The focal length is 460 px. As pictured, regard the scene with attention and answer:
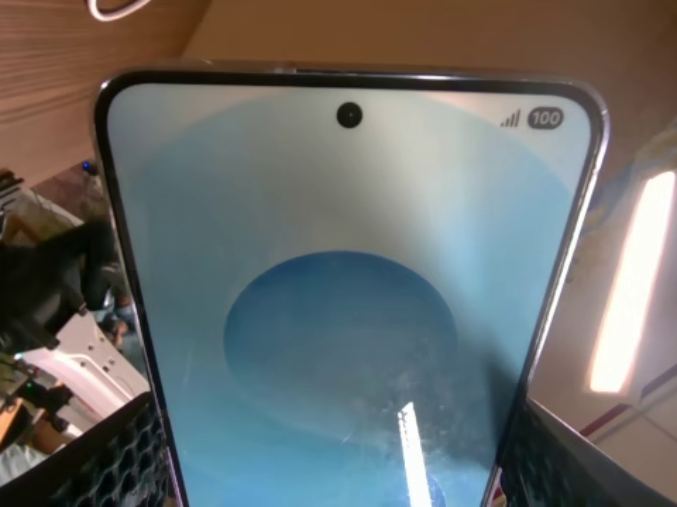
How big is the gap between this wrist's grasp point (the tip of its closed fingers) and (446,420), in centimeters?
2.4

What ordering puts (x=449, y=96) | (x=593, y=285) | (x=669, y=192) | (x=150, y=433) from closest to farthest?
(x=449, y=96) → (x=150, y=433) → (x=669, y=192) → (x=593, y=285)

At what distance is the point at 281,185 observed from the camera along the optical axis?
6.6cm

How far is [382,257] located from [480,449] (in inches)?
1.88

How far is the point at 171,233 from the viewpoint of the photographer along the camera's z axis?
0.229ft

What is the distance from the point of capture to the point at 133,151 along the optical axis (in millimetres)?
64

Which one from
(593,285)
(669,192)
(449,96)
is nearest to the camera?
(449,96)

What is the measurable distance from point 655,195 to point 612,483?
2.884 meters

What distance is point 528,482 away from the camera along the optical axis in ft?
0.266

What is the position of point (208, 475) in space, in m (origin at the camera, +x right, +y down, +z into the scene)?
(-0.027, 0.045, 0.092)

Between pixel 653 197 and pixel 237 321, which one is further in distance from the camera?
pixel 653 197

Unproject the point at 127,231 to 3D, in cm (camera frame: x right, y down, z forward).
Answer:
(-3.2, -0.3, 7.0)

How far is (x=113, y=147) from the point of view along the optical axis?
63 millimetres

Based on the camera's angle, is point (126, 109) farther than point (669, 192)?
No

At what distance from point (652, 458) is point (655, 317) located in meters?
0.880

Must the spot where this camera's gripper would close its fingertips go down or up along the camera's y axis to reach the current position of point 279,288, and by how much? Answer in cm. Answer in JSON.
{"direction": "up", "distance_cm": 2.9}

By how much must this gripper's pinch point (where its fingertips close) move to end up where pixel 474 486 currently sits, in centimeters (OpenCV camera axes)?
(3.0, 1.5, 0.0)

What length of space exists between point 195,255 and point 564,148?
0.057 m

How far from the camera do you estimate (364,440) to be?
0.088m

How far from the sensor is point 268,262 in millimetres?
72

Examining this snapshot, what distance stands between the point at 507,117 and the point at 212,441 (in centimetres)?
7.7

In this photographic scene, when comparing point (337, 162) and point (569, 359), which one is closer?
point (337, 162)

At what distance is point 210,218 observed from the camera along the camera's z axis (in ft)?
0.225

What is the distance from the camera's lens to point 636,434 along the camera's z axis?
9.096 feet

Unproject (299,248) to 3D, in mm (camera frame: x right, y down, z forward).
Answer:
(-6, -1, 71)

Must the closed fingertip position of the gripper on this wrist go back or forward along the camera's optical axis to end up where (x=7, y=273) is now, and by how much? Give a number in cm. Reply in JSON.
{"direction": "forward", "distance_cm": 35.3}
